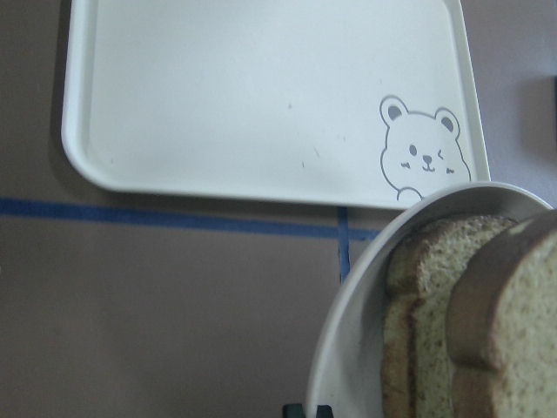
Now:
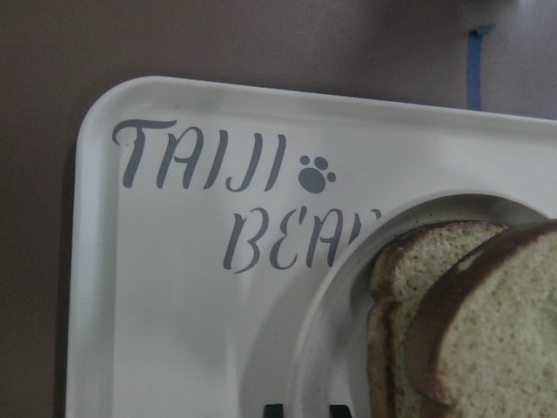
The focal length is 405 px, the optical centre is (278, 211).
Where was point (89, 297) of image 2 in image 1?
[80, 17]
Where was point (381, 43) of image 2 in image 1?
out of view
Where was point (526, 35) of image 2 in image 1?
out of view
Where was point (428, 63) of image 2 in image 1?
out of view
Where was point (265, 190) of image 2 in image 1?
out of view
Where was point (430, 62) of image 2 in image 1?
out of view
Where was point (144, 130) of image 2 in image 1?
out of view
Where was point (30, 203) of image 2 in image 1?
out of view
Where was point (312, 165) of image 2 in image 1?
out of view
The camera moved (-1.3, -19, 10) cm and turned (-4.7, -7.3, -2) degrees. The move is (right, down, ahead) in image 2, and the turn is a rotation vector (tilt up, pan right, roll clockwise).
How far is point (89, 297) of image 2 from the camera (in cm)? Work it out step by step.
In image 1: (80, 17)
Lens distortion: small
With the camera's turn undone = (80, 17) rotated by (4.7, 7.3, 2) degrees = (141, -20)
Disparity in y = -20 - 297 = -317 px
Pixels from centre = -20 - 211 = -231 px
Depth = (focal length * move down - pixels from centre * move ahead) / disparity = (405 * (-19) - (-231) * 10) / (-317) = (-7695 - (-2310)) / (-317) = -5385 / (-317) = 17.0 cm
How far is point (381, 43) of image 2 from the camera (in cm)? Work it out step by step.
In image 1: out of view, so can't triangulate
Depth ≈ 23.4 cm
